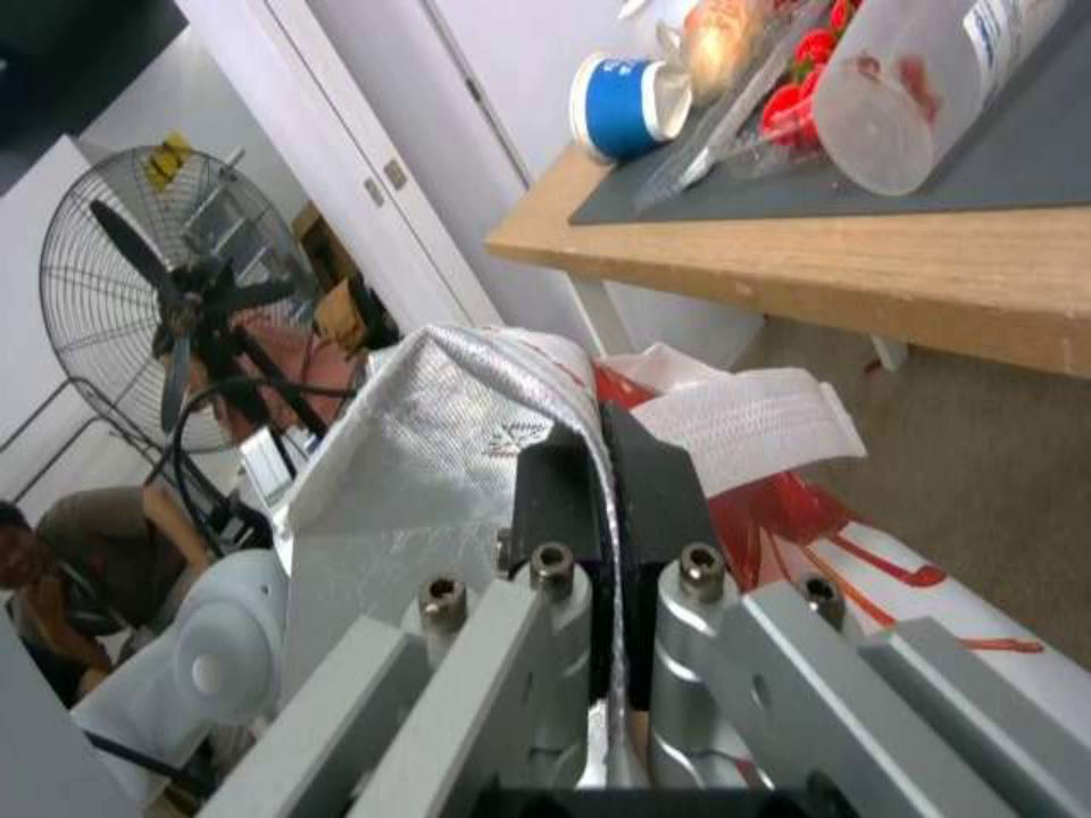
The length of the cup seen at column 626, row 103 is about 4.8 inches.
